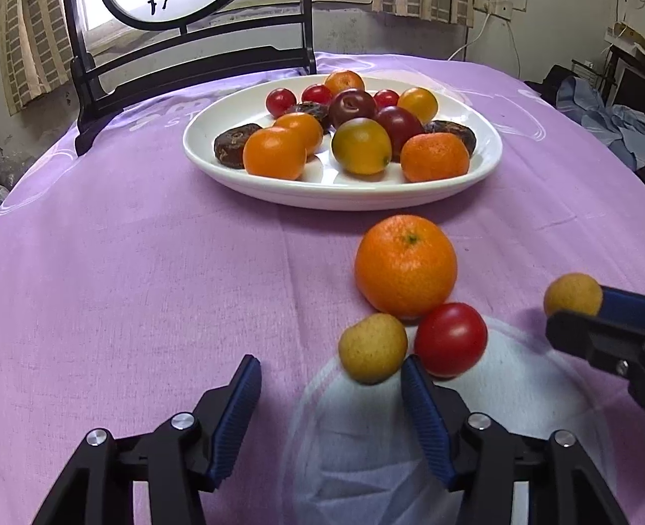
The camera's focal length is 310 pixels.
Camera-to-surface at column 265, row 148 range?
Answer: 17.2 centimeters.
Tell me how far into the scene the surface at column 536, row 171 sits, measured from the camera.
Answer: 23.0 centimeters.
Depth-wise, the surface at column 338, row 390 or the surface at column 359, row 482: which comes first?
Answer: The surface at column 359, row 482.
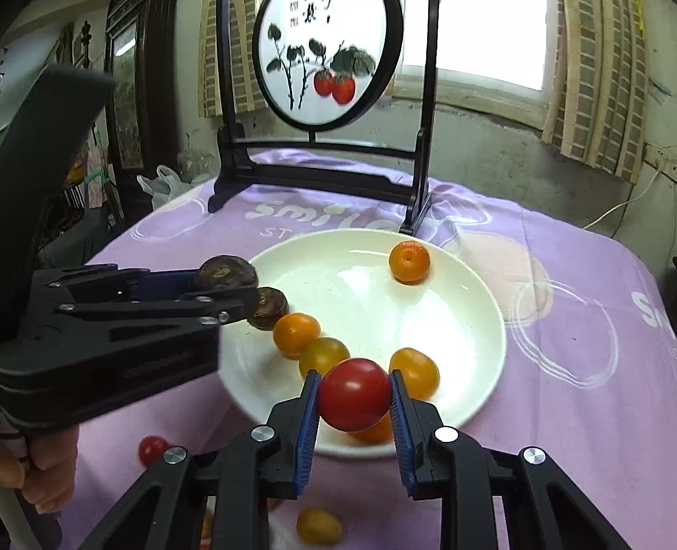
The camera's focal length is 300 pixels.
Camera-to-surface at column 179, row 119 range?
Answer: 127.6 centimeters.
Tell me how far into the scene the surface at column 491, row 282 sits, measured from the camera.
Answer: 30.4 centimeters.
Depth-wise, the surface at column 386, row 275 or the surface at column 384, row 382: which comes first?
Answer: The surface at column 384, row 382.
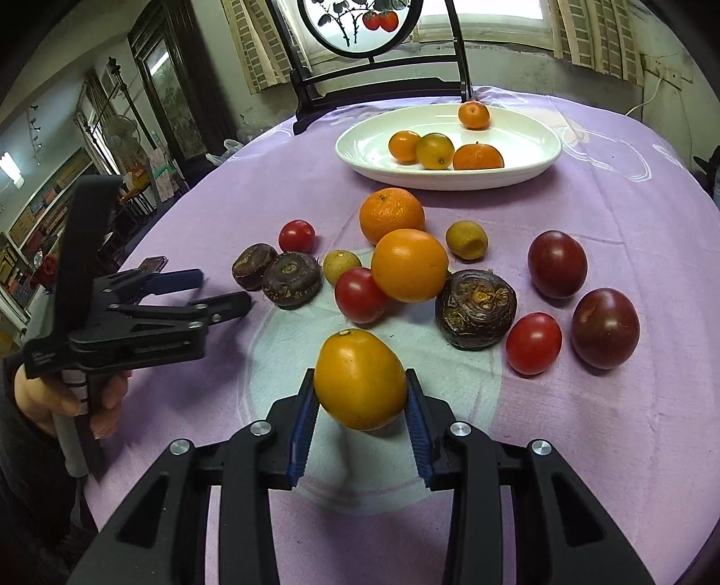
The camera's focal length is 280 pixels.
Camera-to-surface at column 590, row 326 range?
Answer: 9.9 centimeters.
Tell me how far into the scene the surface at column 476, row 300 sits, measured from the camera.
Answer: 12.9 centimeters.
Depth-wise, the surface at column 423, row 403 or the surface at column 406, row 366: which comes first?
Answer: The surface at column 423, row 403.
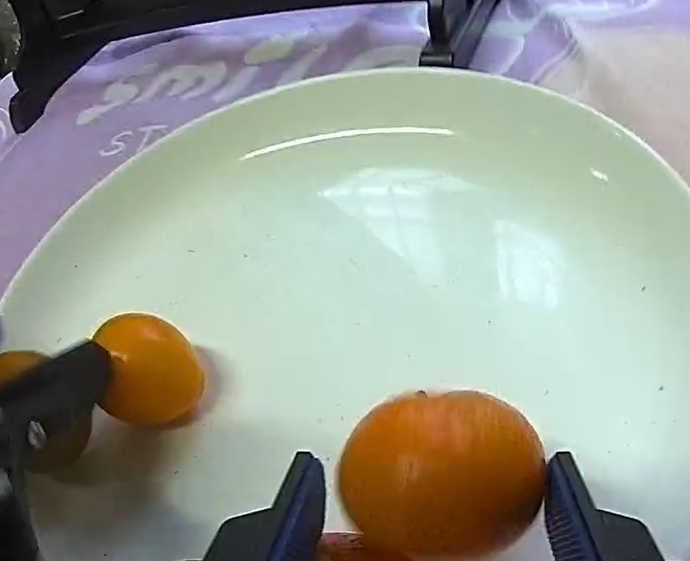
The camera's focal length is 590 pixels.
Camera-to-surface at column 77, row 38 range?
Answer: 42.6 centimeters.
Tell me how far into the scene the surface at column 583, row 238 sits, measured from the camera.
Answer: 18.9 centimeters.
Depth-wise, the surface at column 95, row 246 or the surface at column 451, row 282: which comes first?
Answer: The surface at column 451, row 282.
